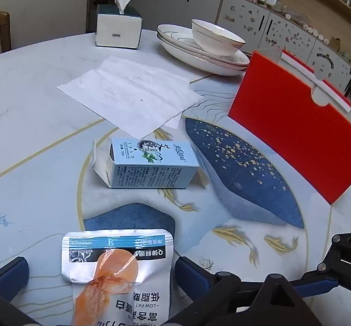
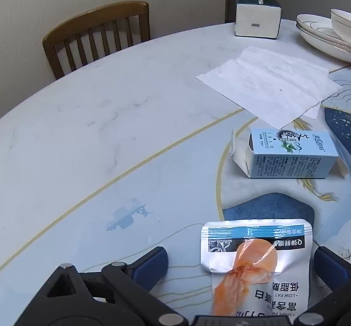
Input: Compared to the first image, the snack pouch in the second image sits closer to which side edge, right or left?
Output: right
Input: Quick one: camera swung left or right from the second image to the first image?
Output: right
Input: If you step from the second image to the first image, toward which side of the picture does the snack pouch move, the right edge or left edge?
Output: left edge
